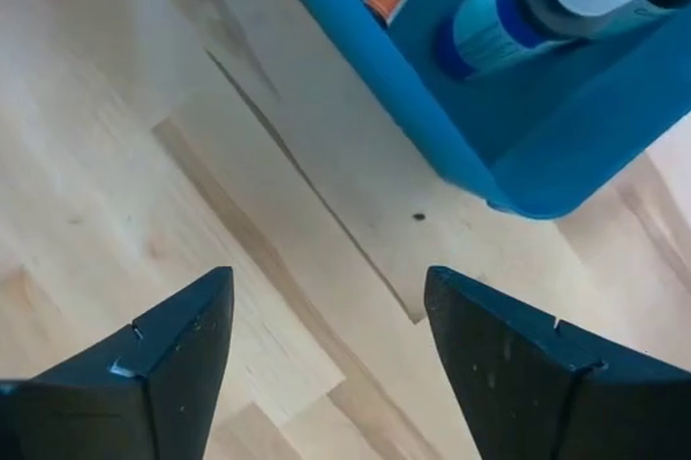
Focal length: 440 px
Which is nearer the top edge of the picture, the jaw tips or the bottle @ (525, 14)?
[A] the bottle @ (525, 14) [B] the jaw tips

A

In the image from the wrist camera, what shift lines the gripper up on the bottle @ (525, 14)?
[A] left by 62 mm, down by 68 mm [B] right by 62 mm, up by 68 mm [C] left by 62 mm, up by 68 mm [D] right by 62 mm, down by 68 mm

B

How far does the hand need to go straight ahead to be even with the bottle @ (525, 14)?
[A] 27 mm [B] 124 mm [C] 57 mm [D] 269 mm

C

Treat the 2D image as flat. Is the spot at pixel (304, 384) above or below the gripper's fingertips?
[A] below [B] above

A

